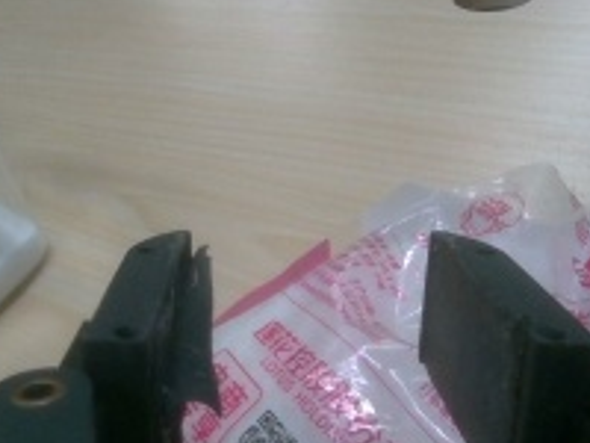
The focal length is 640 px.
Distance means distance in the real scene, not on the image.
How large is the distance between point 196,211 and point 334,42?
0.17m

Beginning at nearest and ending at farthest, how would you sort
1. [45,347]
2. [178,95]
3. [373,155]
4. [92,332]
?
[92,332] < [45,347] < [373,155] < [178,95]

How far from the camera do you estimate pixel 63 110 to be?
397mm

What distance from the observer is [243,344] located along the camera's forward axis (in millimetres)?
173

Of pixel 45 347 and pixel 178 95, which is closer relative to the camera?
pixel 45 347

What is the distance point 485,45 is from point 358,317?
0.26 meters

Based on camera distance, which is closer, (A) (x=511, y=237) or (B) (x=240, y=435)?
(B) (x=240, y=435)

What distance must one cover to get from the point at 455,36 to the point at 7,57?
332 mm

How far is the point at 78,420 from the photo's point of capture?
0.06 metres

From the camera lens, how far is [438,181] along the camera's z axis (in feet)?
0.94

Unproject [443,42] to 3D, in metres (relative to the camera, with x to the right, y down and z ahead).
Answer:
(0.088, -0.106, 0.390)

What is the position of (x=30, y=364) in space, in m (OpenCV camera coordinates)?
(-0.100, 0.054, 0.236)

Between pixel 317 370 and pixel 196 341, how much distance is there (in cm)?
6.9

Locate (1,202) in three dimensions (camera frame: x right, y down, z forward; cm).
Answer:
(-12.1, -0.8, 25.6)

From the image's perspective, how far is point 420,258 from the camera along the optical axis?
196 millimetres

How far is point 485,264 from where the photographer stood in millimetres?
91

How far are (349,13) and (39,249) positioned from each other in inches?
10.73

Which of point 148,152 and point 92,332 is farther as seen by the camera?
point 148,152

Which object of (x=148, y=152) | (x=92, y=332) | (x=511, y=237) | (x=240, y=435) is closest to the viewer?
(x=92, y=332)

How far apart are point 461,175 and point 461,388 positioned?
0.21 meters

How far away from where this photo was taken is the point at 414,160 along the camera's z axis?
11.88 inches

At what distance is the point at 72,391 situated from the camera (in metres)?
0.07

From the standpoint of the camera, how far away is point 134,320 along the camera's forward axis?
0.245 feet
